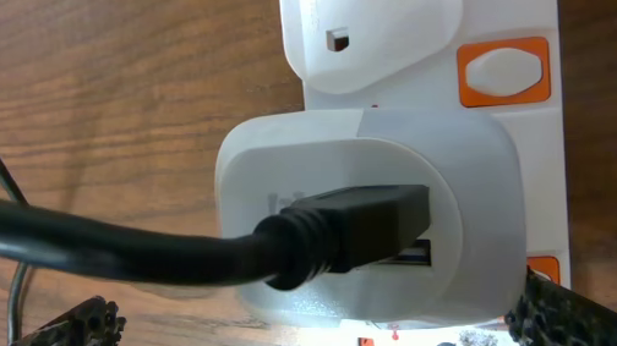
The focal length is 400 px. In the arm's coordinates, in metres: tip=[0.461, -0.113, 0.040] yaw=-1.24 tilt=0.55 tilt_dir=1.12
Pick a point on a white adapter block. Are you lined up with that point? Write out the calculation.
White adapter block: at (305, 153)
Going straight down, the gripper lands at: (296, 319)
Gap right in the image ≈ 0.006 m
Gap up in the image ≈ 0.040 m
Image right, in the arm's axes = (cos(yaw), sin(yaw)) = (cos(-1.24), sin(-1.24)) = (0.325, -0.946)
Image up, in the arm's axes = (-sin(yaw), cos(yaw)) = (0.946, 0.325)
Move = gap right × image right + gap up × image up = 0.006 × (0.325, -0.946) + 0.040 × (0.946, 0.325) = (0.040, 0.007) m
Target = tip + move = (0.461, -0.113) + (0.040, 0.007) = (0.501, -0.106) m
Length of the move = √(0.040² + 0.007²) = 0.041 m
Lined up (within 0.02 m)? 0.041 ≥ 0.02, so no
